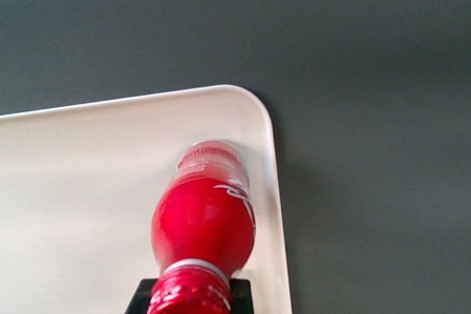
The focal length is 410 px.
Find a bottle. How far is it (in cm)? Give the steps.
Pixel: (201, 227)
Edges: (154, 251), (248, 256)
Size in pixels = √((248 − 154)² + (256 − 251)²) = 94 px
Real size ≈ 3.8 cm
Depth = focal length × real size ÷ size in pixels = 410 × 3.8 ÷ 94 = 16.6 cm
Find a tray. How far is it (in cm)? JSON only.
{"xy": [22, 215], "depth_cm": 33.2}
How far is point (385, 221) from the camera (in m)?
0.30
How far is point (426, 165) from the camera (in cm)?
29.0
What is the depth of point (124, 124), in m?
0.31
